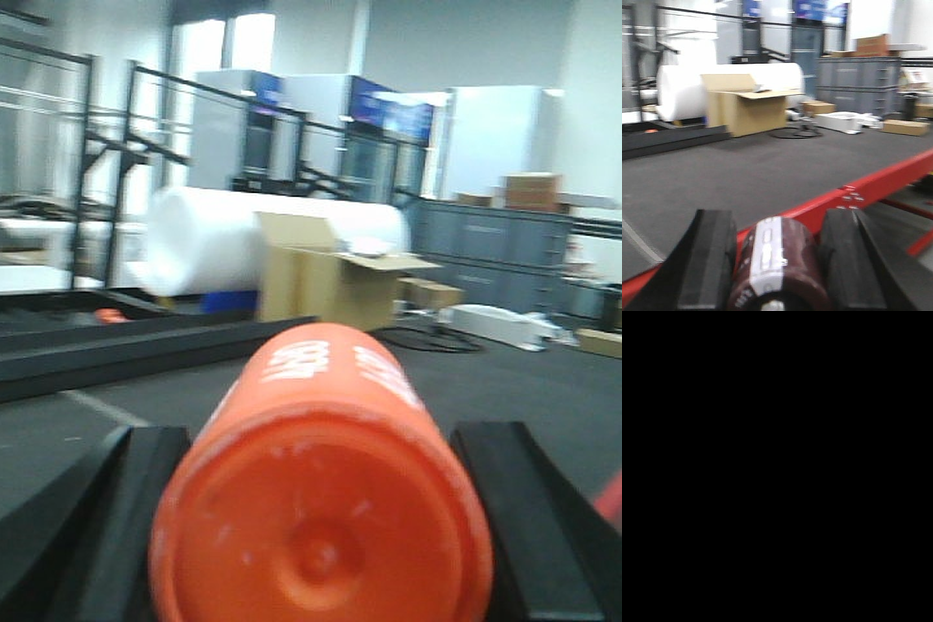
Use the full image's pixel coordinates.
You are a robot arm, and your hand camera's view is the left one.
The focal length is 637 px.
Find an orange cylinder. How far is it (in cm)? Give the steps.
Pixel: (324, 480)
Edges: (175, 472), (465, 472)
Span in the image = 465 − 175 = 290 px
Actual span ≈ 4.1 cm
Distance = focal length × actual span ÷ span in the image = 637 × 4.1 ÷ 290 = 9.0 cm
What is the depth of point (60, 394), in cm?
104.7
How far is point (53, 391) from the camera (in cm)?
104.1
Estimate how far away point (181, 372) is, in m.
1.19
